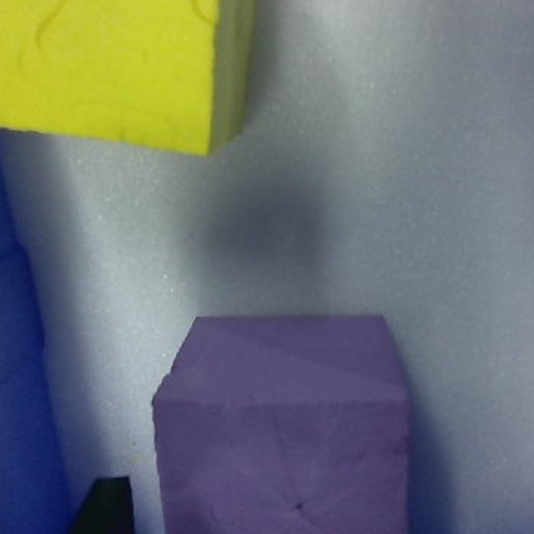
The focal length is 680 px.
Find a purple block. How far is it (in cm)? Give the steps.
Location: (281, 413)
Endpoints: (159, 460), (407, 457)
Span in the image = sqrt((407 - 159)^2 + (460 - 457)^2) = 248 px
True span ≈ 5.9 cm
Distance = focal length * true span / span in the image = 680 * 5.9 / 248 = 16.2 cm
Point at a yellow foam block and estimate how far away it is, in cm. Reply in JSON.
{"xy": [99, 3], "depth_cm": 14.0}
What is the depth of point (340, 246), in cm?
21.3
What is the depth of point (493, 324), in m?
0.214
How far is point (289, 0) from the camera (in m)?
0.198
